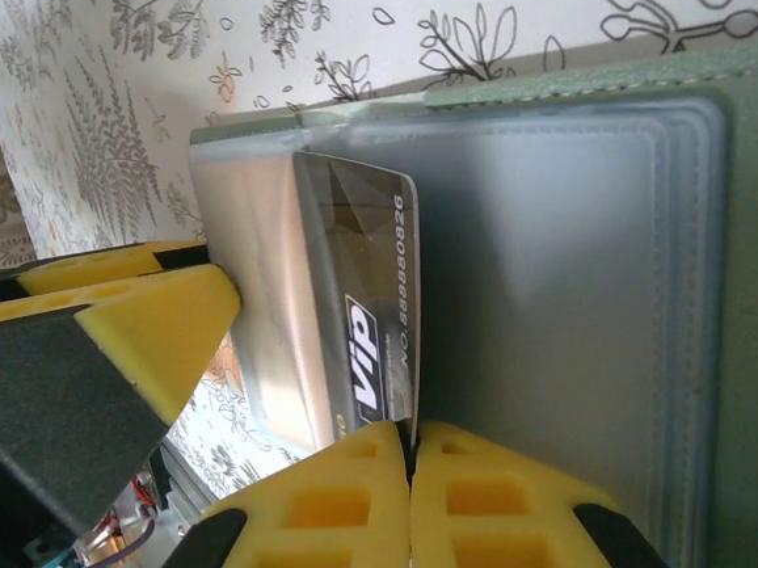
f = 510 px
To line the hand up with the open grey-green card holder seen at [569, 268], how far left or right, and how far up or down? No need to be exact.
right 0.02 m / up 0.04 m
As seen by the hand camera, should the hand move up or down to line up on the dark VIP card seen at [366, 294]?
up
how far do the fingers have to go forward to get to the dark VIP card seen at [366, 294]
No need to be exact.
0.02 m
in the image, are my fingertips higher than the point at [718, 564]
yes
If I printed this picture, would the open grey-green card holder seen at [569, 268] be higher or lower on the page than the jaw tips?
higher
